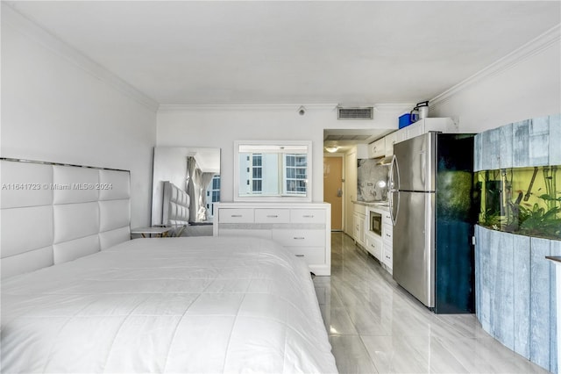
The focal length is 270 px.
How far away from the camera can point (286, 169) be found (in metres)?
4.20

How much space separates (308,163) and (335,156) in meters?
3.39

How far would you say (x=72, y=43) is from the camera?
2.27m

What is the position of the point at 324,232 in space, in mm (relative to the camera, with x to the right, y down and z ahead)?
(614, 626, 3721)

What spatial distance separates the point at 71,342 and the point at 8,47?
80.1 inches

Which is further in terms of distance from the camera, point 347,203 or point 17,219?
point 347,203

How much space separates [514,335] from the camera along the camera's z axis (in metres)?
2.01

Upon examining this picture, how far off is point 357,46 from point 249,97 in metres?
1.78

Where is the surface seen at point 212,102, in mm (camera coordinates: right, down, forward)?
(-1006, -1252, 3969)

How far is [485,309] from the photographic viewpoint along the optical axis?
2320 mm

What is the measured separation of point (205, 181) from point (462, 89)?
3.60 m

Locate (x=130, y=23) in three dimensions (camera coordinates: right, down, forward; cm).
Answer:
(-112, -121, 199)

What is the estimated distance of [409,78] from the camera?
10.0 ft

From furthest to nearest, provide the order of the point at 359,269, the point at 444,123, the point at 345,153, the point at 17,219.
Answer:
1. the point at 345,153
2. the point at 359,269
3. the point at 444,123
4. the point at 17,219

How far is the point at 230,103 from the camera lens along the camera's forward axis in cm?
401

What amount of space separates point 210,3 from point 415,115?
10.0 feet

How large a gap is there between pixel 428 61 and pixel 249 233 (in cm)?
287

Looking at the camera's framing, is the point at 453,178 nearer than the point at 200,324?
No

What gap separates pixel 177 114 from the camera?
419 cm

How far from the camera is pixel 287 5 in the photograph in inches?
70.4

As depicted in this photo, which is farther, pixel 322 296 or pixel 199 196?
pixel 199 196

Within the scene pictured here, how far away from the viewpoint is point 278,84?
10.6ft

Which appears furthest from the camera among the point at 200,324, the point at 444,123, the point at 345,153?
the point at 345,153
